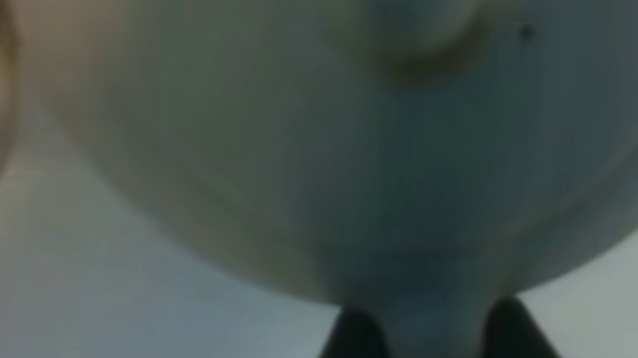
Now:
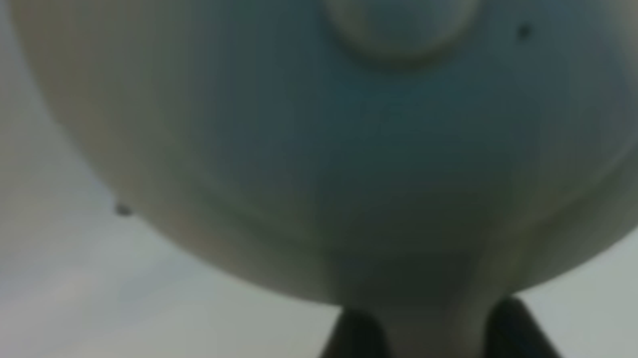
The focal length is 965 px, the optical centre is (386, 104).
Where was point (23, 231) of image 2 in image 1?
[139, 257]
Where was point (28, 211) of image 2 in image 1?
[141, 237]
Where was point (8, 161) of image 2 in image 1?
[119, 188]
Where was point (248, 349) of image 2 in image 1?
out of view
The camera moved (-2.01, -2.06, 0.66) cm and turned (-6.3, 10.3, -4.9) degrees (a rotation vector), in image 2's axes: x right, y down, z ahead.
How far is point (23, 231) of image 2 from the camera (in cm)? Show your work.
Match in image 1: (139, 257)
Lens distortion: small
With the camera's turn undone = (139, 257) rotated by (6.3, -10.3, 4.9) degrees = (-62, 126)
Disparity in y = 126 − 231 = -105 px
Pixels from centre = 126 − 104 = 22 px
Depth = (focal length × move down − pixels from centre × move ahead) ÷ disparity = (965 × (-2.06) − 22 × 0.66) ÷ (-105) = (-1987.9 − 14.52) ÷ (-105) = -2002.42 ÷ (-105) = 19.1 cm
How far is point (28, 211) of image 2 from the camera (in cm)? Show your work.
Match in image 1: (141, 237)
Lens distortion: small
With the camera's turn undone = (141, 237) rotated by (6.3, -10.3, 4.9) degrees = (-58, 105)
Disparity in y = 105 − 211 = -106 px
Pixels from centre = 105 − 104 = 1 px
Depth = (focal length × move down − pixels from centre × move ahead) ÷ disparity = (965 × (-2.06) − 1 × 0.66) ÷ (-106) = (-1987.9 − 0.66) ÷ (-106) = -1988.56 ÷ (-106) = 18.8 cm
